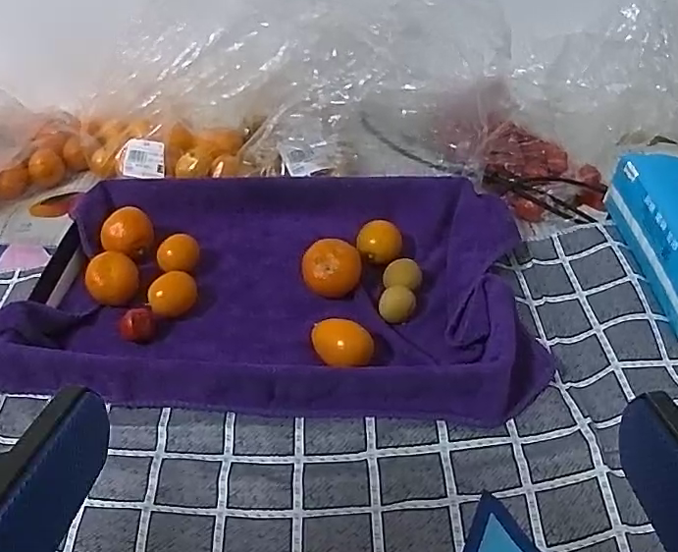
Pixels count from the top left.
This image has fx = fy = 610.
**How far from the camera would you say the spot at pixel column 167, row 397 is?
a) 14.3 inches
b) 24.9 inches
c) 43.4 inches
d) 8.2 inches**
a)

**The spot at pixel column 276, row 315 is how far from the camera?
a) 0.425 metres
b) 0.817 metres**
a)

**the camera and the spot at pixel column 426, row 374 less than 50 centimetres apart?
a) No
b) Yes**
b)

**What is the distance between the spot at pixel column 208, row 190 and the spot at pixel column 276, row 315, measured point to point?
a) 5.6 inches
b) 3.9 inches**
a)

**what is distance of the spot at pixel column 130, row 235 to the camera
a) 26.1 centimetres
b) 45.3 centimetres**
b)

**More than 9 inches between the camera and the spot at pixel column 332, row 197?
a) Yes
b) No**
a)

